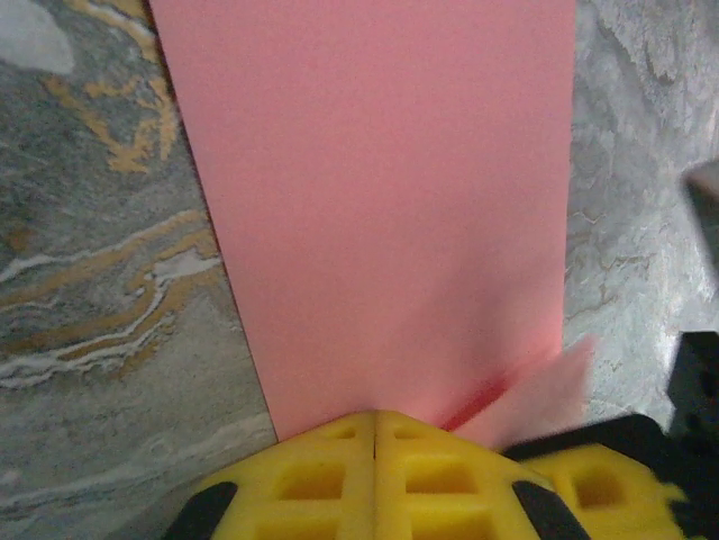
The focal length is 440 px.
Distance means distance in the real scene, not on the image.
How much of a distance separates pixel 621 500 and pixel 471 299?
0.172 ft

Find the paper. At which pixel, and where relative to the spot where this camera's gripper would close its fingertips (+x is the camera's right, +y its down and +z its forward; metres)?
[382, 203], offset (0.002, -0.048, -0.010)

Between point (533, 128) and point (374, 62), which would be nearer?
point (374, 62)

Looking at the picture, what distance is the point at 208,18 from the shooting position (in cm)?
5.7

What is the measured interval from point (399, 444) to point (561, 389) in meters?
0.109

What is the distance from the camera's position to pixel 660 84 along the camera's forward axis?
0.170 m

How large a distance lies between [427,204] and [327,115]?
3.0cm

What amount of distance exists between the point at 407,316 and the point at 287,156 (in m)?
0.043

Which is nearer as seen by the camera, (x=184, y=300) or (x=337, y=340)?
(x=184, y=300)

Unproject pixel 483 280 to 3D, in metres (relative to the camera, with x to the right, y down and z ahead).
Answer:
(0.030, 0.002, 0.110)

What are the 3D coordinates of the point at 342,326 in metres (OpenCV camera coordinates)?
(-0.004, 0.010, 0.082)

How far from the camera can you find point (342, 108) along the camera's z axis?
2.86 inches

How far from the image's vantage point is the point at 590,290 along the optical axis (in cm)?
16.4

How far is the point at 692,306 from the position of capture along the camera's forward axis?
0.290m

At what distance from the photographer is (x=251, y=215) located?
0.066m

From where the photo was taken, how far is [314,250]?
7.5 cm

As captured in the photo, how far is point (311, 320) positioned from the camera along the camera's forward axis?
77 millimetres

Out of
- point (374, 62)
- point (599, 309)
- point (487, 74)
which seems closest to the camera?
point (374, 62)
